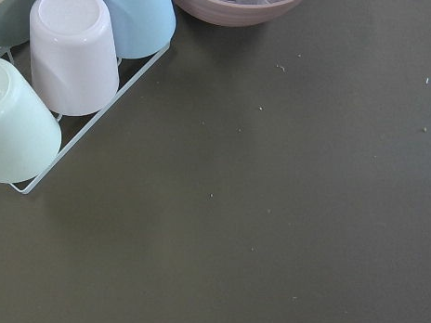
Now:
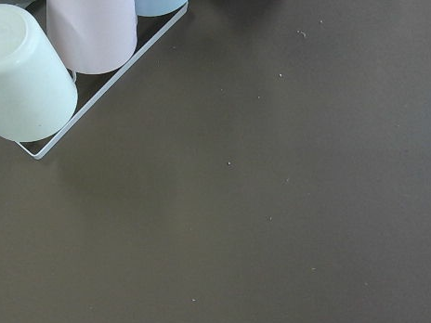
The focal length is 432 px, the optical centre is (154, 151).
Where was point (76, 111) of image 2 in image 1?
[61, 148]
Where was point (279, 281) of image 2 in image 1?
[261, 312]
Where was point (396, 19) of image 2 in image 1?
[371, 52]
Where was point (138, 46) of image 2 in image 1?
[122, 84]
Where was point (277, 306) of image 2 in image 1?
out of view
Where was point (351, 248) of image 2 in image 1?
[331, 277]
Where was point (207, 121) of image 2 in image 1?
[190, 154]
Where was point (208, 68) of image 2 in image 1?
[190, 102]
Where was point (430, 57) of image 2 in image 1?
[405, 88]
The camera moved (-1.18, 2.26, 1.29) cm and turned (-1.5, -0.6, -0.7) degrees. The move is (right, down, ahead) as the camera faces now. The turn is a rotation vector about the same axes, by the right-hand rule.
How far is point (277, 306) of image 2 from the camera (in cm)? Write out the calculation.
In image 1: out of view, so can't triangulate
Depth ≈ 39.6 cm
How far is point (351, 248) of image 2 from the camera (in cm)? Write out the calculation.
In image 1: (331, 277)
Lens distortion: small
Corrected for the turn = (331, 277) rotated by (1.5, 0.6, 0.7) degrees = (334, 268)
Parallax in y = 268 − 248 = 20 px
Pixels from centre = 268 − 151 = 117 px
Depth = (focal length × move down − pixels from centre × move ahead) ÷ parallax = (432 × 2.26 − 117 × 1.29) ÷ 20 = (976.32 − 150.93) ÷ 20 = 825.39 ÷ 20 = 41.3 cm
